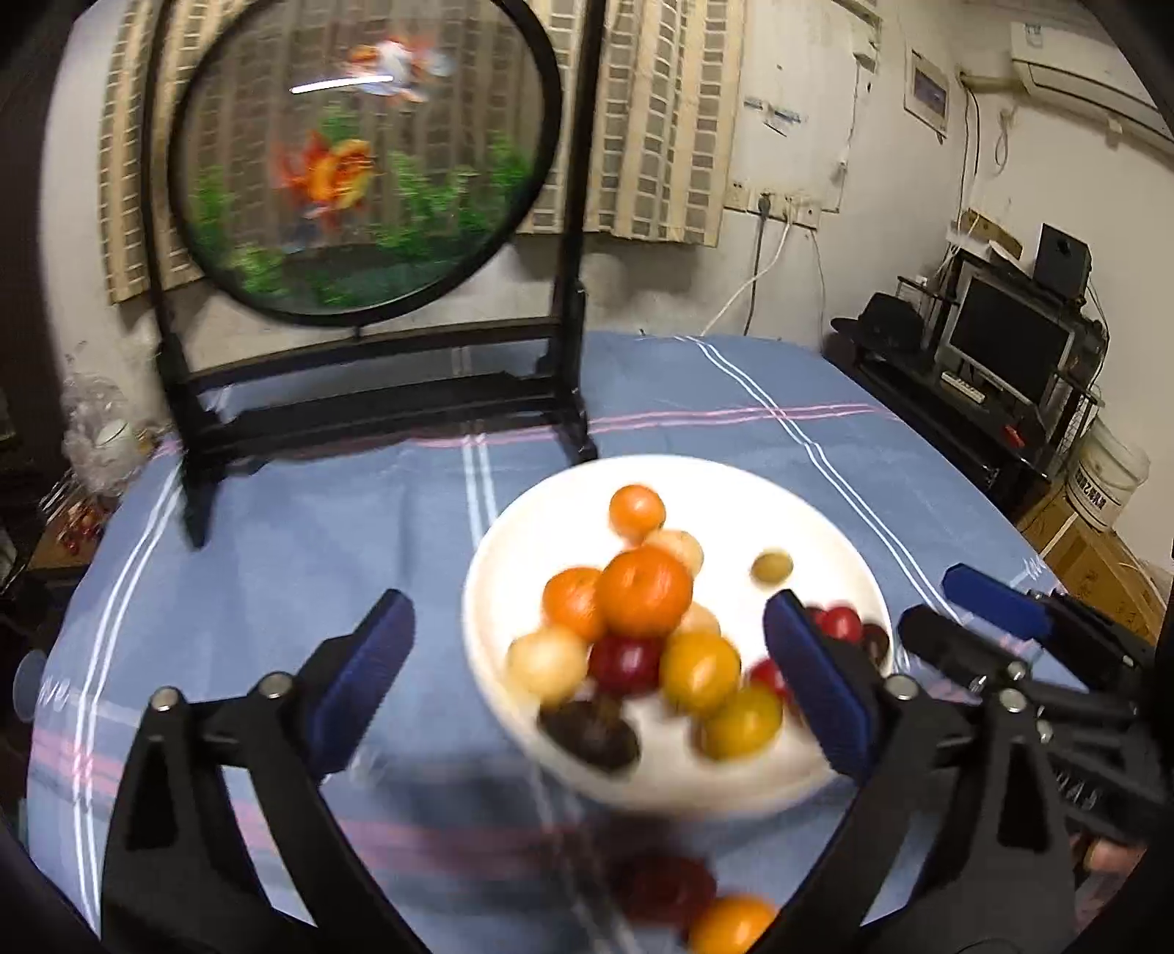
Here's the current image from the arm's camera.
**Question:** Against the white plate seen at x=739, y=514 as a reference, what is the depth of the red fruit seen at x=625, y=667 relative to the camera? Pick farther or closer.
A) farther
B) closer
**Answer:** B

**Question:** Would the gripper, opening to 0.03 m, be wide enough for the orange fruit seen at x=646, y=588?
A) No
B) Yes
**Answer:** A

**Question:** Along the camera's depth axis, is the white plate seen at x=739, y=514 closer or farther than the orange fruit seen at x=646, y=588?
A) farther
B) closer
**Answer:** A

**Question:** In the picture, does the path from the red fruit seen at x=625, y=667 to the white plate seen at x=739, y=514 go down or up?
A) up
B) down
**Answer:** A

